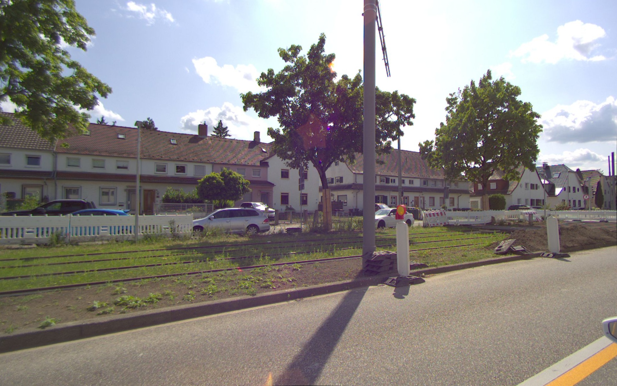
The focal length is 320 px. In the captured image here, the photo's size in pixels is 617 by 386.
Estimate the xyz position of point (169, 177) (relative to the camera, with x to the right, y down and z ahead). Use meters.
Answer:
(-13.36, -1.62, 29.96)

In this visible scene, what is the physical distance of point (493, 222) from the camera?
2484 cm

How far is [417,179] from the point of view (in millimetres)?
48643

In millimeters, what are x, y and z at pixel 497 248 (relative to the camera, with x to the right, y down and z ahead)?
(5689, 1554, 9641)

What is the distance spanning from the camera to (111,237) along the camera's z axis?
1212 cm

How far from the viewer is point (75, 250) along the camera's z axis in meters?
10.2

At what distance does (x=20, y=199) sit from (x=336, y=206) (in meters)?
29.1

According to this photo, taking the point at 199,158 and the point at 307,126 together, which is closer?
the point at 307,126

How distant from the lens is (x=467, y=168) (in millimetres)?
25650

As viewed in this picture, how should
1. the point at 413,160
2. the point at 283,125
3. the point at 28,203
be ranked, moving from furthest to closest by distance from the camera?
the point at 413,160
the point at 28,203
the point at 283,125

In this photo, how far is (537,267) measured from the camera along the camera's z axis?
7.63 m

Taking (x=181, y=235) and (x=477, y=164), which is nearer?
(x=181, y=235)

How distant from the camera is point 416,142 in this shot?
28.5 metres

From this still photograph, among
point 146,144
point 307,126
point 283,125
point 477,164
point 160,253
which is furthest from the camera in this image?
point 146,144

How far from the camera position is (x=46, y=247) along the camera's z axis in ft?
34.3

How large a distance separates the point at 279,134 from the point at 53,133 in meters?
10.7

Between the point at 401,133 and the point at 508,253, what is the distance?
10.6 m

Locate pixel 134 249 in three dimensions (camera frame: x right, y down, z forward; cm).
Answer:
(-572, 170, 1028)

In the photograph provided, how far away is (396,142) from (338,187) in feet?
43.1

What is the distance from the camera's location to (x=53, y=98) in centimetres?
1417

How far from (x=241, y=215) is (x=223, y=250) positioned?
210 inches

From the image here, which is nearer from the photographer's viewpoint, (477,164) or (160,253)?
(160,253)

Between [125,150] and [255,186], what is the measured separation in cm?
1261
